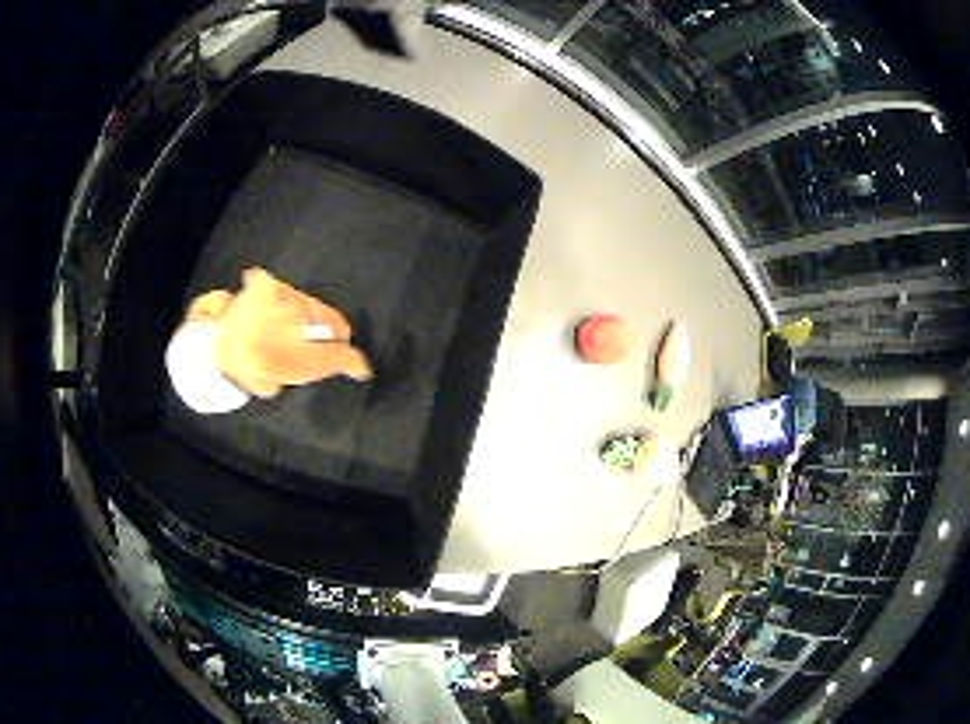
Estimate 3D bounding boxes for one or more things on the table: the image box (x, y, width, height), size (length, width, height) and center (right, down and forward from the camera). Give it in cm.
1. red apple: [574, 315, 56, 49], [6.8, 6.2, 6.6], [17.1, -3.4, 37.5] cm

